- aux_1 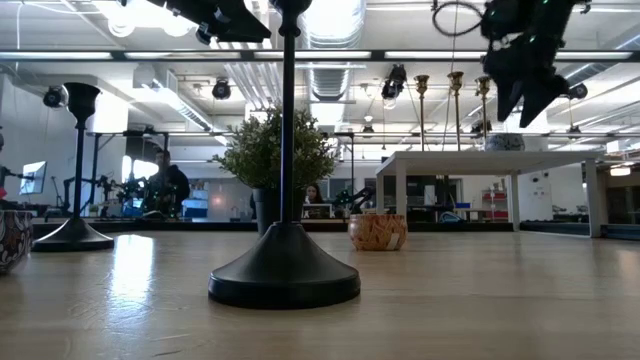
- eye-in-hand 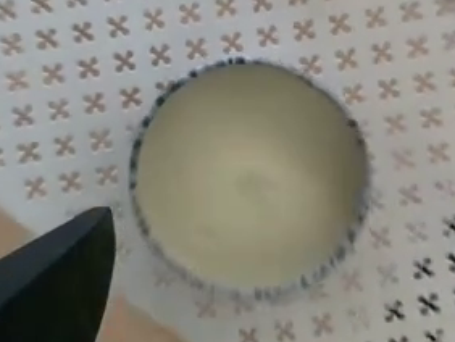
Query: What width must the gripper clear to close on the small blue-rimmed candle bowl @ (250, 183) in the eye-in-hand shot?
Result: The width across the small blue-rimmed candle bowl @ (250, 183) in the eye-in-hand shot works out to 2.3 inches.
